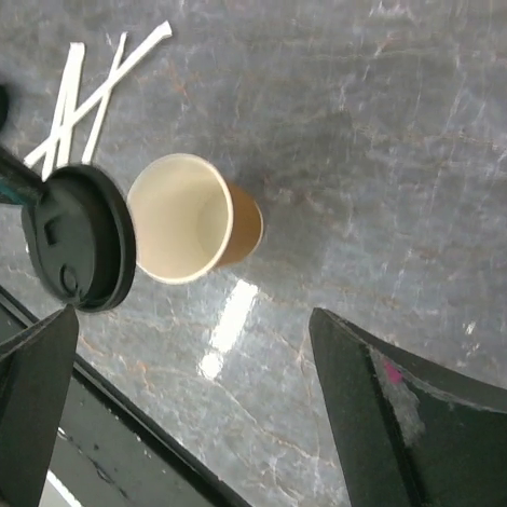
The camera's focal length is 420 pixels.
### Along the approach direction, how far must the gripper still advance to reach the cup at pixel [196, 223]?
About 19.3 cm, forward only.

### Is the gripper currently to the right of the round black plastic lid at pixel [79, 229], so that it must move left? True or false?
True.

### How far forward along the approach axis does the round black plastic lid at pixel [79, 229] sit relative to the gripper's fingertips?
7.8 cm.

